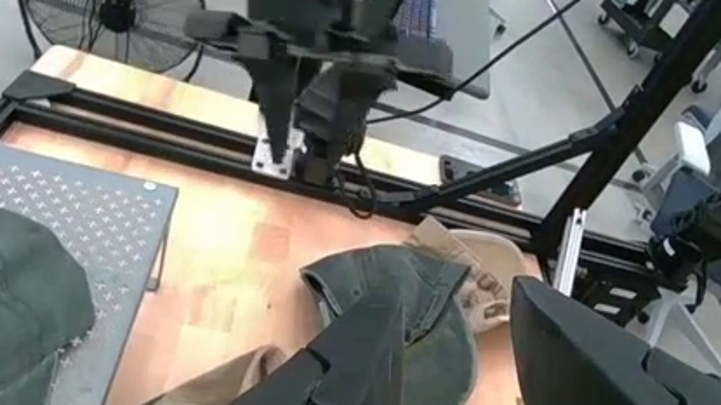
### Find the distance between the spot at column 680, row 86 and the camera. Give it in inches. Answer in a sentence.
The z-distance from the camera to the spot at column 680, row 86 is 25.7 in.

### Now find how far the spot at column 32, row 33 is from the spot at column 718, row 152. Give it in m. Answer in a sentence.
The real-world distance between the spot at column 718, row 152 and the spot at column 32, row 33 is approximately 2.400 m.

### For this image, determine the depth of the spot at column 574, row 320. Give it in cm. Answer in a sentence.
From the lens, the spot at column 574, row 320 is about 8.1 cm away.

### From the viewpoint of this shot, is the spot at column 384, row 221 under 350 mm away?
No.

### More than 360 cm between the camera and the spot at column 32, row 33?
No.

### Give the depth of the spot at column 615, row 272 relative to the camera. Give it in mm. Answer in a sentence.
The distance between the lens and the spot at column 615, row 272 is 888 mm.

